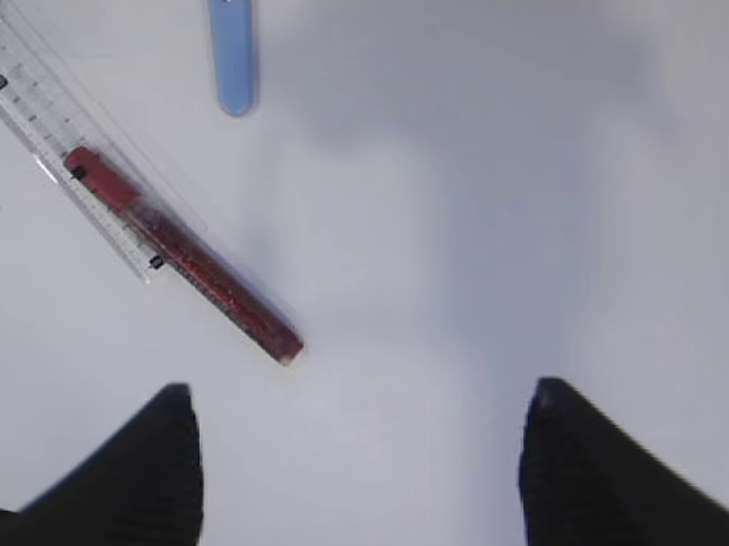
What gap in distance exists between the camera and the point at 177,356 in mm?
341

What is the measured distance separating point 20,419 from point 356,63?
22.1 cm

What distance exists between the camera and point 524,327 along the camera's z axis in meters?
0.334

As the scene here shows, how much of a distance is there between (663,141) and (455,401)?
145 mm

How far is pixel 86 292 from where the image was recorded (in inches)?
13.38

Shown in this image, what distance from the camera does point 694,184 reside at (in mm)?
324

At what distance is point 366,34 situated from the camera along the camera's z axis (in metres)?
0.323

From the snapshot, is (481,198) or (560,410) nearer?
(560,410)

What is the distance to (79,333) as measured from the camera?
13.47 inches

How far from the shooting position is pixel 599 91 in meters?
0.322

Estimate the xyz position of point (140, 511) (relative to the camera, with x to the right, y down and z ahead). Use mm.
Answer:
(-26, 28, 91)

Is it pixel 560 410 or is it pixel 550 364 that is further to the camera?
pixel 550 364

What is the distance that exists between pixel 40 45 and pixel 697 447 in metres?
0.338

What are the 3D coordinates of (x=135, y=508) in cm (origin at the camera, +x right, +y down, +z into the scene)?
(-2.6, 2.7, 8.9)

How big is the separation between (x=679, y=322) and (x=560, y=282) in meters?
0.054

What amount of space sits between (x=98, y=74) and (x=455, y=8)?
158mm

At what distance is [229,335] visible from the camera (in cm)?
33.9

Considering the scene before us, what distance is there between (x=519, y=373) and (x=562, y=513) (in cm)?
23.8

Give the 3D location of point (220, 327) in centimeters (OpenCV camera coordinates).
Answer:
(-6.5, 2.4, 33.9)

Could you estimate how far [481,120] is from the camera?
0.325m
